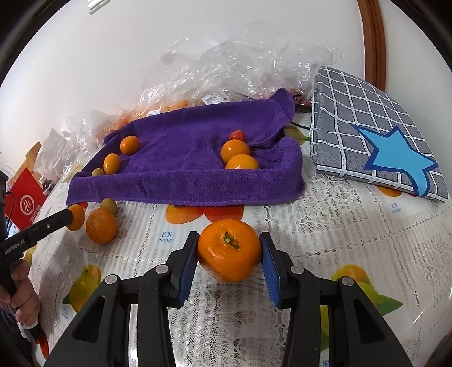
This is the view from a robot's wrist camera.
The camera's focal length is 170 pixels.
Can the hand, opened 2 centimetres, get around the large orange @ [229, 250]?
no
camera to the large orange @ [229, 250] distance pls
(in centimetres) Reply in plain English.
The estimated depth of the large orange @ [229, 250] from the camera is 9.6 centimetres.
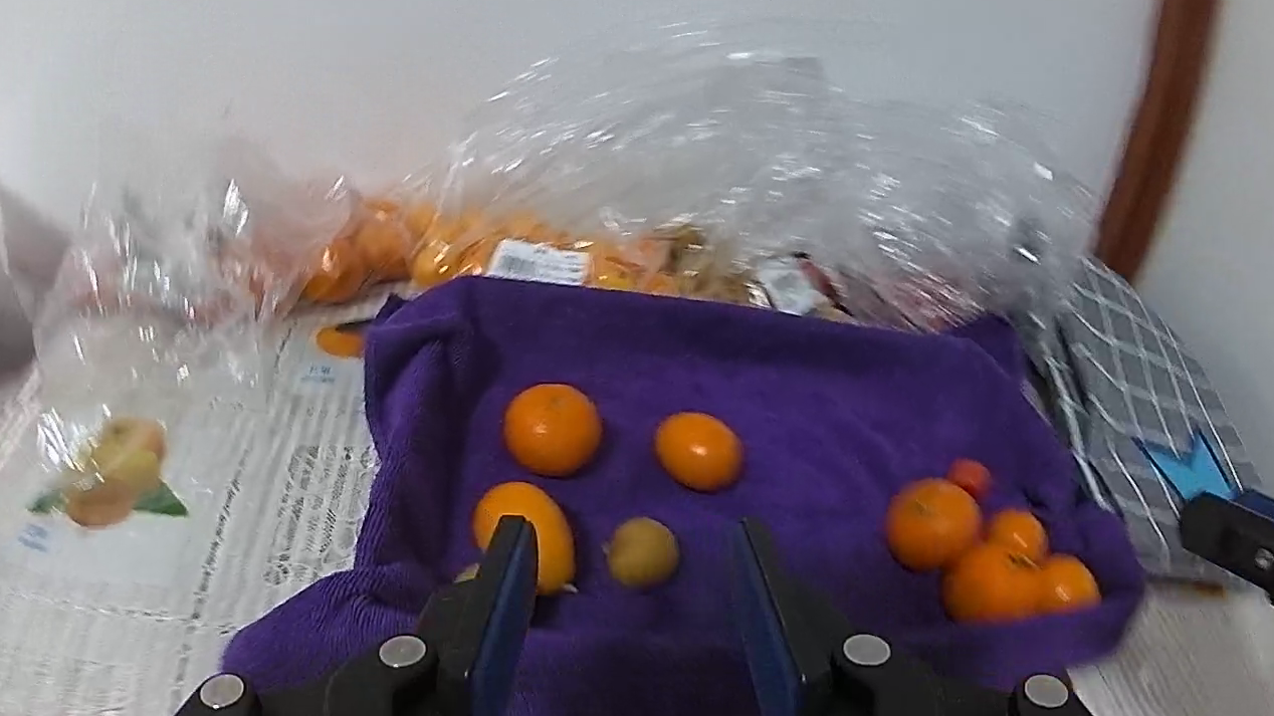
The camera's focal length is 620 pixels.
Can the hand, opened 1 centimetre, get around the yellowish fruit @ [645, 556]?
no
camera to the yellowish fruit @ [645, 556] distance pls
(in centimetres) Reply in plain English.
The estimated depth of the yellowish fruit @ [645, 556] from the camera is 21.3 centimetres.
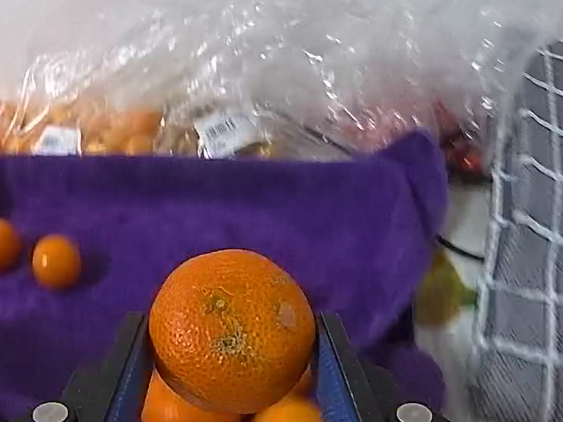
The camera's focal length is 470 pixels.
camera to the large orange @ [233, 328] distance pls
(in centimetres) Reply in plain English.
The estimated depth of the large orange @ [233, 328] from the camera is 10.0 centimetres.
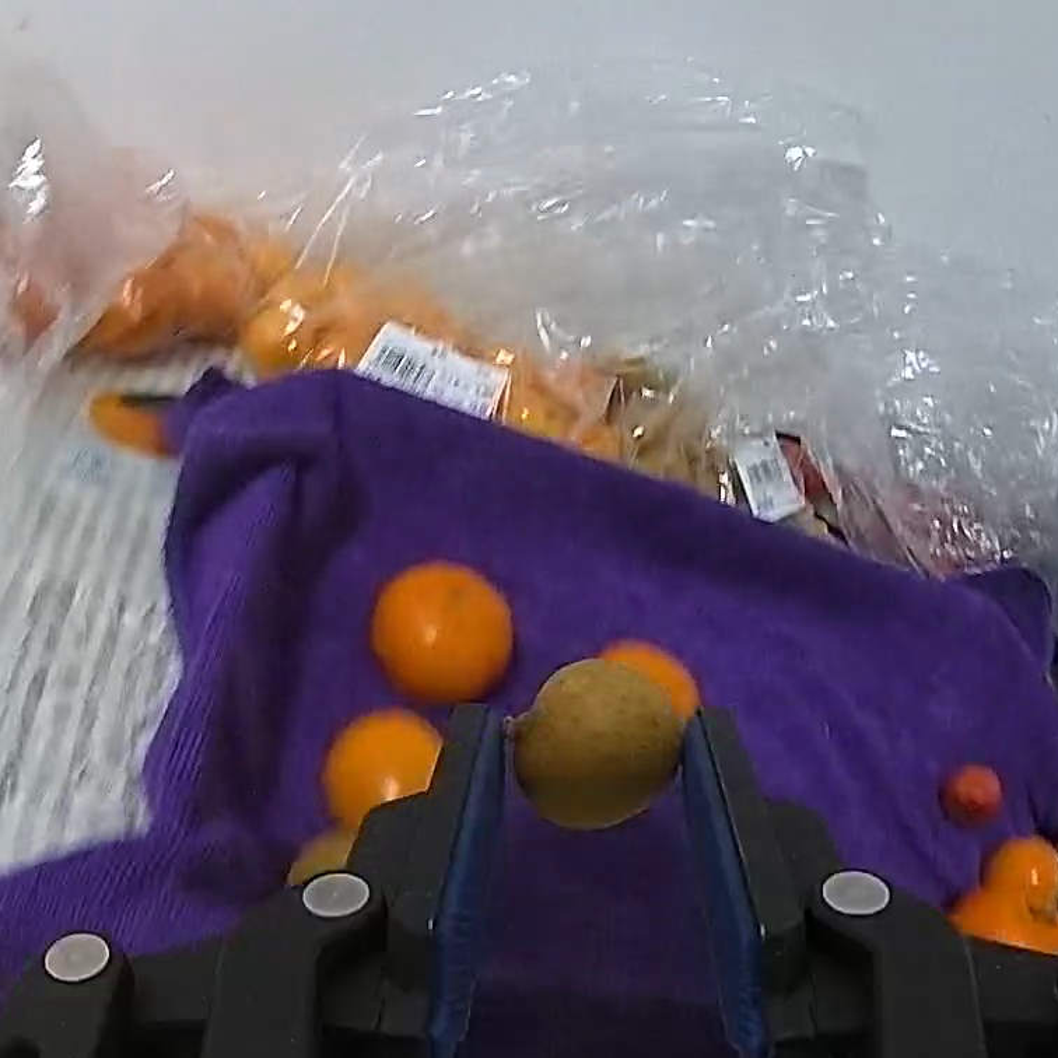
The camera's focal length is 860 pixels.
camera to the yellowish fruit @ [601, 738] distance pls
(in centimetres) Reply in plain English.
The estimated depth of the yellowish fruit @ [601, 738] from the camera is 11.7 centimetres.
